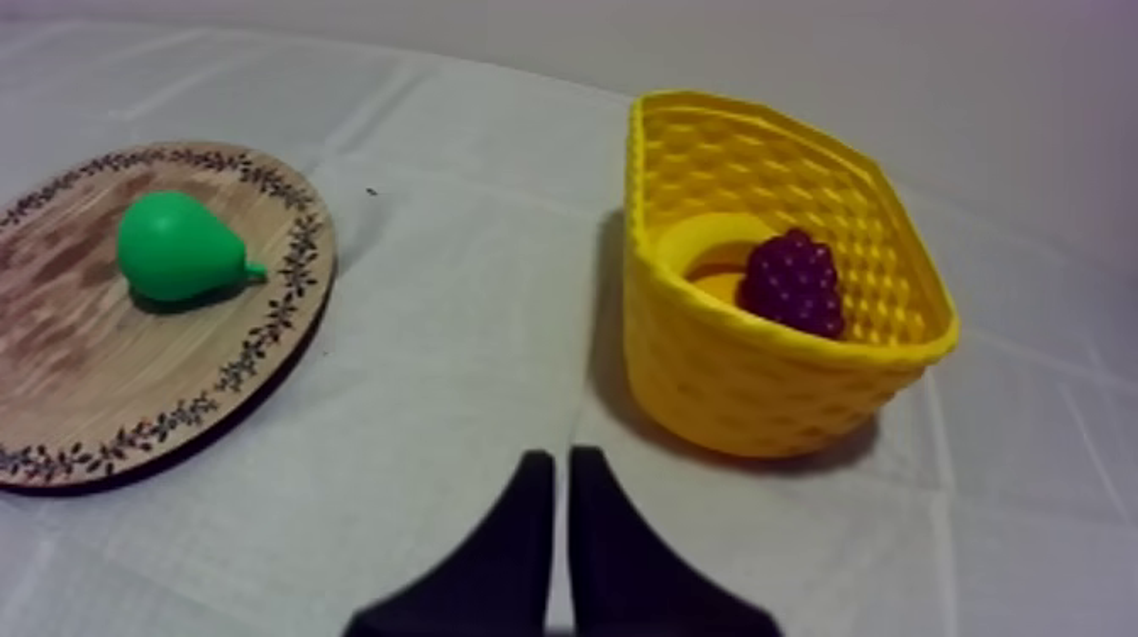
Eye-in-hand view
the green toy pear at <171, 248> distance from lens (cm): 30.0
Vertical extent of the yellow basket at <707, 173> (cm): 10.5
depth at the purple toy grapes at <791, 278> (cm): 38.1
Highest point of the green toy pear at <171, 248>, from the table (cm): 5.5
